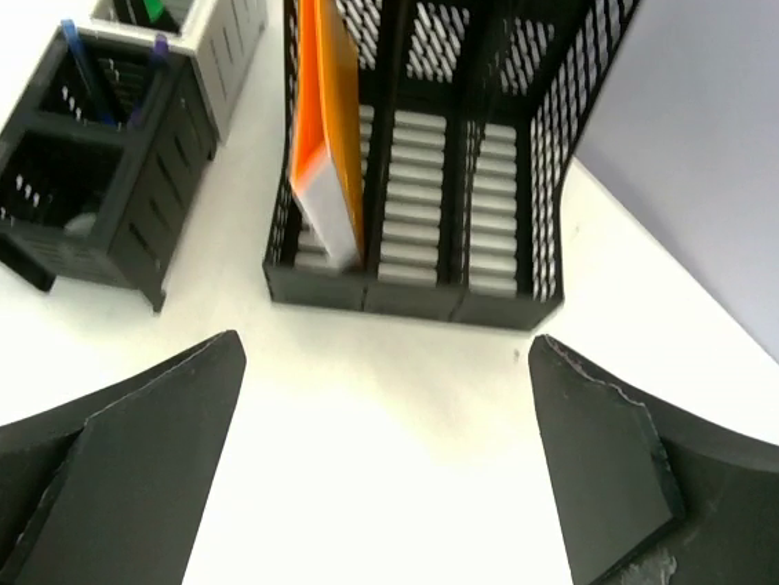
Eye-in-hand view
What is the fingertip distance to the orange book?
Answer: About 0.195 m.
